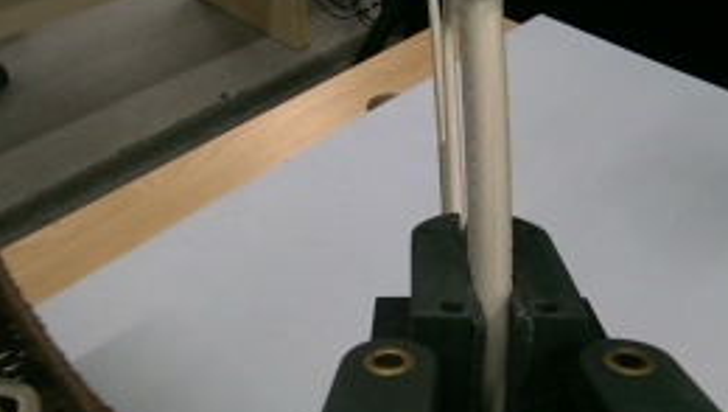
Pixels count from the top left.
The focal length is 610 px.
1. What's the depth of the spot at pixel (578, 169) in this frame? Report lengths in inches.
~20.8 in.
2. More than 6 in between the camera and the cream bar at (485, 175)? True or false? Write "NOT_FOUND" for anything that's not in the picture.
False.
3. Let me check the distance from the spot at pixel (712, 155) to the spot at pixel (567, 222). Report lengths in inches.
~7.0 in.
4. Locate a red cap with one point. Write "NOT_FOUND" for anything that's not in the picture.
NOT_FOUND
